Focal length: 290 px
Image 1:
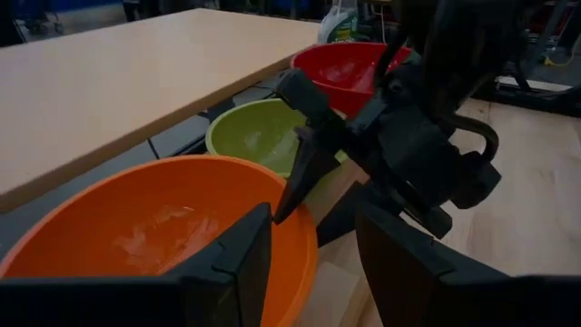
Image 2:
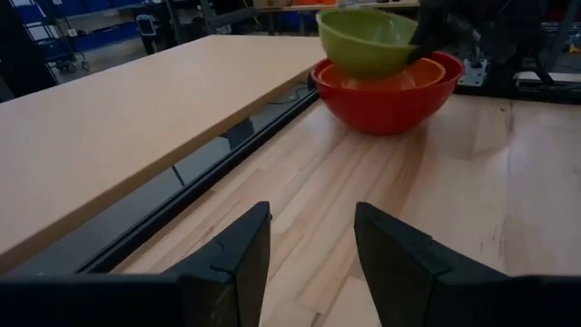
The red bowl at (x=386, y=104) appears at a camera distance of 45.6 cm.
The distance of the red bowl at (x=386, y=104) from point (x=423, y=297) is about 42.8 cm.
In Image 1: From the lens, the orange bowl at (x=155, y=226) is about 29.3 cm away.
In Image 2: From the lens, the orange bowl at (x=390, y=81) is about 46.4 cm away.
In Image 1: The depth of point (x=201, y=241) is 29.9 cm.
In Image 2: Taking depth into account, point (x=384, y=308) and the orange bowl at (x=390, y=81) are 43.9 cm apart.
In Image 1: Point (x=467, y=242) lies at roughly 33.1 cm from the camera.
